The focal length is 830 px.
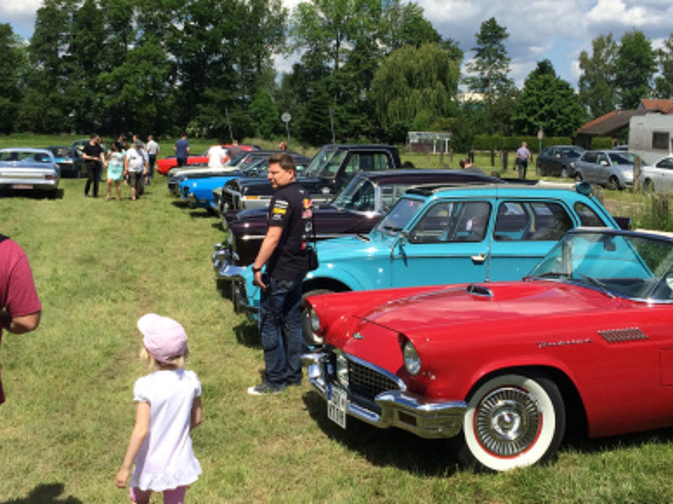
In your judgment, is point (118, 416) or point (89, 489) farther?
point (118, 416)

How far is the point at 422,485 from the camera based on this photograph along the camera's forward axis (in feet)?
15.5

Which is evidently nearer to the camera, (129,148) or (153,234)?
(153,234)

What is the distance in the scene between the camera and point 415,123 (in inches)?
2612

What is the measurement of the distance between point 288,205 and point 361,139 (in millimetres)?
68230

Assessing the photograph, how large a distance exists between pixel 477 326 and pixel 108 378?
4000 mm

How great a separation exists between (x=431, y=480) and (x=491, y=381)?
69cm

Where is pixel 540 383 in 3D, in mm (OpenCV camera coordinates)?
(1162, 751, 4727)

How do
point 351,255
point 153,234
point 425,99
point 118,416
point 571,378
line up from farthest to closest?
point 425,99 → point 153,234 → point 351,255 → point 118,416 → point 571,378

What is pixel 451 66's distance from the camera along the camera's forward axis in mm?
71531

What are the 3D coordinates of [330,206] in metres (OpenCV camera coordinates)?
(-0.08, -0.57, 10.60)

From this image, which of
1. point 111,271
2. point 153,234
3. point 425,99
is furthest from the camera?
point 425,99

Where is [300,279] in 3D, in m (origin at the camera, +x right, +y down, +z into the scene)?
(-0.28, 0.22, 6.60)

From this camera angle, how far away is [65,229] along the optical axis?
17.2m

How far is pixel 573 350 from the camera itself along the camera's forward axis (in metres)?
4.70

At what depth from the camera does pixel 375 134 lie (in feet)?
241

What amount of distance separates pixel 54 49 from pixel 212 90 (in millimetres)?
15464

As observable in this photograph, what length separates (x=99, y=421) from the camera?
6.21 meters

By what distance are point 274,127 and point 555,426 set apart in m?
72.7

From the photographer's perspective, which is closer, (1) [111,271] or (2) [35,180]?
(1) [111,271]

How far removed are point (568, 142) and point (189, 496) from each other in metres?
73.7

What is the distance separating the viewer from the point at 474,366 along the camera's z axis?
15.0 ft

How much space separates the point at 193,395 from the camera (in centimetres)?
370
